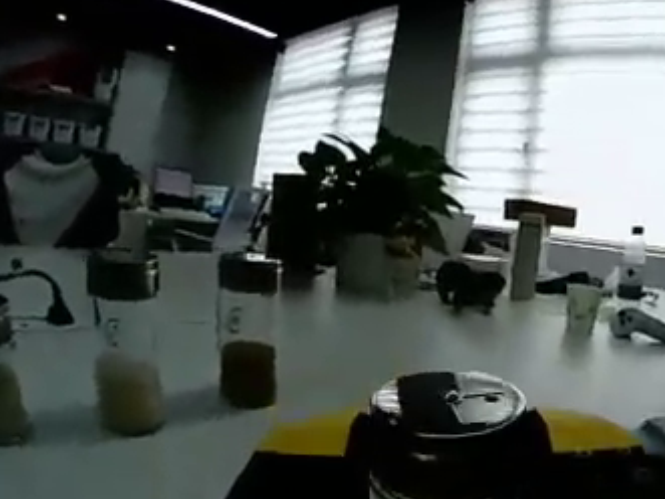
The real-world distance between pixel 449,93 and pixel 167,415 is approximately 2741 millimetres.
The real-world distance between pixel 523,266 and pixel 155,262 is approximately 925 millimetres.
The real-world distance between pixel 663,151 and pixel 621,282 is approximately 1374 millimetres.
